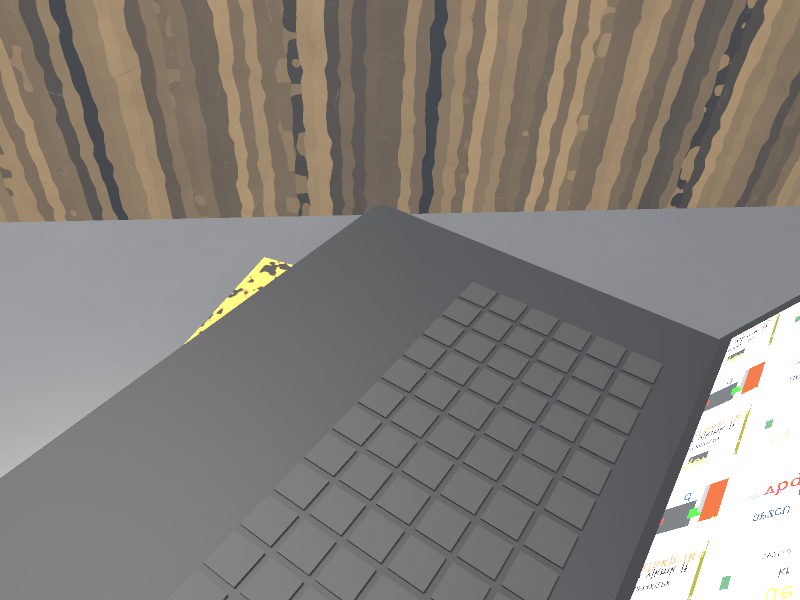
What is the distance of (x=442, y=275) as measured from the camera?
36.6 cm

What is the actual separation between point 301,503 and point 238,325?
114mm

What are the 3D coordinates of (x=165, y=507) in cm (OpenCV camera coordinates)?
(-9.4, 8.3, 24.7)

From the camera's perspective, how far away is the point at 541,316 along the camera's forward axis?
0.341m

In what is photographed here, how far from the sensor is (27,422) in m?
0.290

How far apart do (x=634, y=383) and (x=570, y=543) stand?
98 millimetres

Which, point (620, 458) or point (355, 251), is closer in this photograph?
point (620, 458)

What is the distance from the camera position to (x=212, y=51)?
16.86 inches

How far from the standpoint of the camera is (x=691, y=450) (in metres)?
0.265

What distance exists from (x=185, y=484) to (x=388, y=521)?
3.36 inches

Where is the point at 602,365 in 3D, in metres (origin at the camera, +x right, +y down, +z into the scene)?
(0.103, 0.033, 0.314)

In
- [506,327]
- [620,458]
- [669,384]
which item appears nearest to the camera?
[620,458]

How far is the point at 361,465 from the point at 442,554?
50 mm

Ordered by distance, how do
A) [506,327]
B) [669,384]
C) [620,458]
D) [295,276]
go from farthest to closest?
[295,276] → [506,327] → [669,384] → [620,458]

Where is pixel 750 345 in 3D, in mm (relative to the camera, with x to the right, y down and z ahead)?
(169, 22, 298)

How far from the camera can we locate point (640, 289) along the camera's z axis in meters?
0.383

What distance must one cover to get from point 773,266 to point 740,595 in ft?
0.961

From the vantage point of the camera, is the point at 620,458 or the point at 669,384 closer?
the point at 620,458

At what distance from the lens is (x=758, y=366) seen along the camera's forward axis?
27.5cm

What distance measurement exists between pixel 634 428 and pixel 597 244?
16.6cm

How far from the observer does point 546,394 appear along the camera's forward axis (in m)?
0.298

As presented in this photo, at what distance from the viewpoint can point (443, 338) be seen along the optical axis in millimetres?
325

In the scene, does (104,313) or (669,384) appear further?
(104,313)
